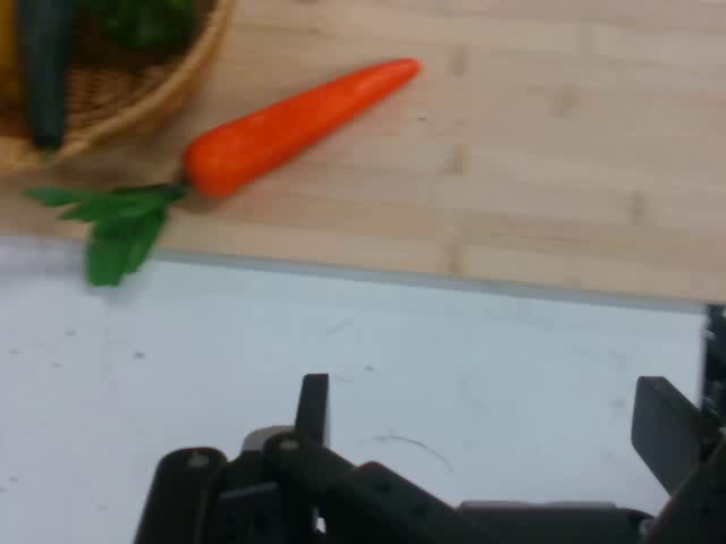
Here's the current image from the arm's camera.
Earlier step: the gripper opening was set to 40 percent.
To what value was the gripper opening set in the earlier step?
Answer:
40 percent
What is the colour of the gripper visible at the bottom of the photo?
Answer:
The gripper is black.
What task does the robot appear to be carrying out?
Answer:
The robot appears to be handling vegetables, possibly in order to pick one up or place it in a basket.
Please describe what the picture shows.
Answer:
The picture shows an orange carrot with green leaves lying on a light wooden surface beside a wicker basket of vegetables, with a white surface and a black gripper in the foreground.
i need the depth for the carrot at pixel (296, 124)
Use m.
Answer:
0.437 metres
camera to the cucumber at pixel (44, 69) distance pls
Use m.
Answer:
0.366 metres
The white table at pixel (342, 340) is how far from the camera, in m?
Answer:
0.444 metres
